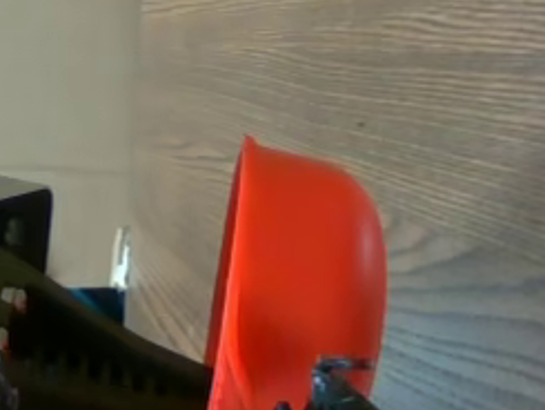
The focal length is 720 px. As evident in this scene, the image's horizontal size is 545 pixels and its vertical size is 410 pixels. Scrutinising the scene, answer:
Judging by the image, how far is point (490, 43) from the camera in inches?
13.77

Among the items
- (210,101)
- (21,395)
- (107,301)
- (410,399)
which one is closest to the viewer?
(21,395)

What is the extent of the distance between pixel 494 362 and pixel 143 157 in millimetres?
555

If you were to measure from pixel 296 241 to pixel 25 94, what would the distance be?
2.483 feet

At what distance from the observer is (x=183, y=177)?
2.358ft

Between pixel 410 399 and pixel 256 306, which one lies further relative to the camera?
pixel 410 399

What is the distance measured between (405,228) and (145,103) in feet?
1.60

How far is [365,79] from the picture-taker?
439 millimetres

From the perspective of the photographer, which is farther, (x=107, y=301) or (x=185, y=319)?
(x=107, y=301)

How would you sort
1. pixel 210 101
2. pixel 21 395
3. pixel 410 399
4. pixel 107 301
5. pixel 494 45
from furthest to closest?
pixel 107 301
pixel 210 101
pixel 410 399
pixel 494 45
pixel 21 395

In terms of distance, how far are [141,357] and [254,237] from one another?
0.156 ft

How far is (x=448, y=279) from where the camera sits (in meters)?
0.38

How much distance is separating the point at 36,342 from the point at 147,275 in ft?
2.22

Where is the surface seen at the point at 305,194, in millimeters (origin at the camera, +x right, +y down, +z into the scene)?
(6, -2, 132)

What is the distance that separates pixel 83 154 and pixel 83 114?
0.160ft

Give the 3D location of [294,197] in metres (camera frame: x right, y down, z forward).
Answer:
(0.004, -0.002, 0.131)

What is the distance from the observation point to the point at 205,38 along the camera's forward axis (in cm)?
66.2

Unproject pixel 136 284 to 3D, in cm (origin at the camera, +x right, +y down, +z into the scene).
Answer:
(-16.4, 9.4, 86.2)

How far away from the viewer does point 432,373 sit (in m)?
0.39

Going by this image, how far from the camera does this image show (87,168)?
859 millimetres

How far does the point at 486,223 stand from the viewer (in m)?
0.36

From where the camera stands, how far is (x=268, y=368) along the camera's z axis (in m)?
0.12

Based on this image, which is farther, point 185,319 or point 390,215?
point 185,319
